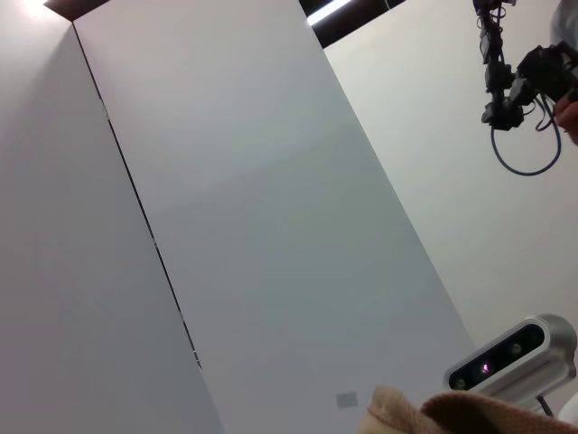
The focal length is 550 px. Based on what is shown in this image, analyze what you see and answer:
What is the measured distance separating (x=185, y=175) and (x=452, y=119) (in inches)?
68.56

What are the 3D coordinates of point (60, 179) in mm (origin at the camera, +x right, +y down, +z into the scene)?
(-339, -61, 847)

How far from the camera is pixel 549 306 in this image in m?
2.186

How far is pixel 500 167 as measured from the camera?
233.2 cm

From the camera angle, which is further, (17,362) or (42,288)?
(42,288)

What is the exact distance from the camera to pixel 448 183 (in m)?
2.392

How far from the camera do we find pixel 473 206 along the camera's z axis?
234.1cm

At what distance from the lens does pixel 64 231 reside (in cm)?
79.5

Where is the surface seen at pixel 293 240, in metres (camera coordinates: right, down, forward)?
(0.018, 0.034, 0.911)

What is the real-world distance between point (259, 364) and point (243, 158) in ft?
1.153

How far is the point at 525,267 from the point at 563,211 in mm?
267

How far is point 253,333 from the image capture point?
2.981ft

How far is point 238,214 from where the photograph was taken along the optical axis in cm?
95.1

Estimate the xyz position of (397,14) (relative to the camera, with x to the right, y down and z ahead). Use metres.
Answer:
(0.537, -0.962, 2.596)

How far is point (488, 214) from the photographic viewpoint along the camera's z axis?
7.597 feet

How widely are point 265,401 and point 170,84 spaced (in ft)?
1.956

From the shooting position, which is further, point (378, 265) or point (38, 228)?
point (378, 265)

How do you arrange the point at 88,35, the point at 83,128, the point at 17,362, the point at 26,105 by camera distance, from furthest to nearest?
the point at 88,35 → the point at 83,128 → the point at 26,105 → the point at 17,362

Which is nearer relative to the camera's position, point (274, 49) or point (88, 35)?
point (274, 49)

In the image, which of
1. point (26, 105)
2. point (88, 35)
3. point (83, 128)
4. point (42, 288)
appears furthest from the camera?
point (88, 35)

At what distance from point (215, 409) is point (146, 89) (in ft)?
1.956

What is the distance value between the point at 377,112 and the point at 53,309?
81.78 inches

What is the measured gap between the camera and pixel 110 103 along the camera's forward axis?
1.075 metres
